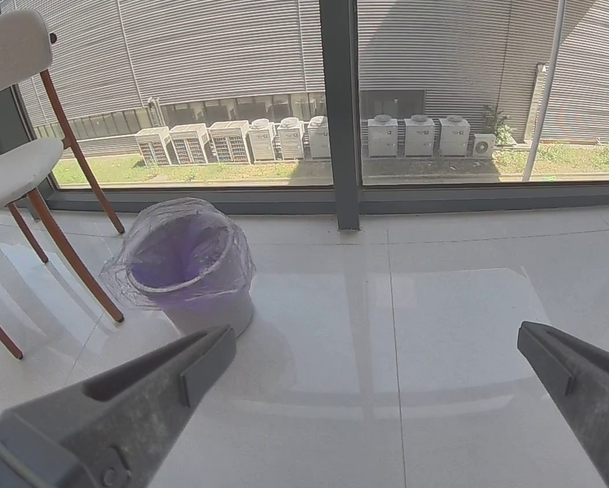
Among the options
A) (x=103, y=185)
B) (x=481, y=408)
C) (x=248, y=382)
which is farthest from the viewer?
(x=103, y=185)

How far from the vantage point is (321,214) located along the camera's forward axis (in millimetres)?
928

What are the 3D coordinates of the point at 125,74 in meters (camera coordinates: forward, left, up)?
(0.835, 0.613, 0.506)

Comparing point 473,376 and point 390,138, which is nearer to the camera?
point 473,376

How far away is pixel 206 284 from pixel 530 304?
2.206 ft

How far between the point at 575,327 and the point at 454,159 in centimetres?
57.7

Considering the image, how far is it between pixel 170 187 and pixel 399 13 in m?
0.942

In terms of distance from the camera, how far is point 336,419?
0.509 m

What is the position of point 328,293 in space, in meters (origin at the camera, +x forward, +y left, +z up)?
(0.714, -0.053, -0.117)

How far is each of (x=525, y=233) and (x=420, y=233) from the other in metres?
0.313

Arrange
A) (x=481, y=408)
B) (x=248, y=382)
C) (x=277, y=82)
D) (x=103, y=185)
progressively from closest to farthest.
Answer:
(x=481, y=408), (x=248, y=382), (x=277, y=82), (x=103, y=185)

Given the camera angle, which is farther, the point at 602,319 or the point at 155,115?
the point at 155,115

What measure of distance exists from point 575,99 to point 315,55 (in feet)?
2.598

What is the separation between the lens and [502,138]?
2.364ft

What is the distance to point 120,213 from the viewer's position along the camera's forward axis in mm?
1081

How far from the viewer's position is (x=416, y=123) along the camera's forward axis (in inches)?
29.70

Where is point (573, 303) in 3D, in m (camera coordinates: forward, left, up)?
(0.524, -0.609, -0.173)

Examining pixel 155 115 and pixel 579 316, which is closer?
pixel 579 316

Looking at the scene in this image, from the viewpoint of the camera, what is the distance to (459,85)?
0.650 meters

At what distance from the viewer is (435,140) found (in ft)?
2.548

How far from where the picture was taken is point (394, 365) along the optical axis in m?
0.555

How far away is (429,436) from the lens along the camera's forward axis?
0.445 m

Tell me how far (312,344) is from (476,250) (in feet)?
1.566
